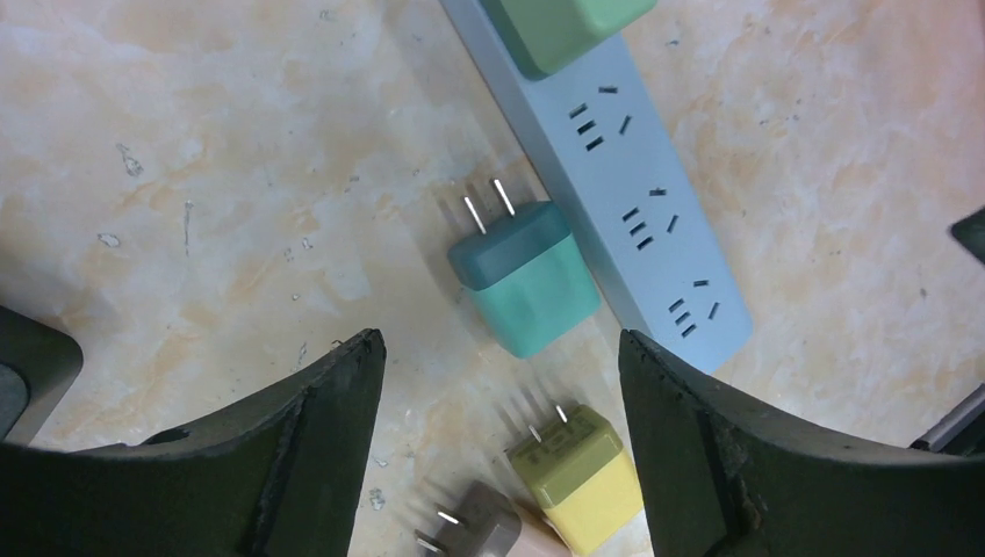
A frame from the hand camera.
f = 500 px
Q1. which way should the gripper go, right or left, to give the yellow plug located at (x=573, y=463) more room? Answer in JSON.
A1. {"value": "left"}

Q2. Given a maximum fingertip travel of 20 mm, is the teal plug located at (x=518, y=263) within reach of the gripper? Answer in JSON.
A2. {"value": false}

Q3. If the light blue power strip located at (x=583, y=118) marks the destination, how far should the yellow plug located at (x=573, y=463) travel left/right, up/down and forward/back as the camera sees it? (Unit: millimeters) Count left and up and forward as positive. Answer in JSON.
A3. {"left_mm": -1, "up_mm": 126, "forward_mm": -18}

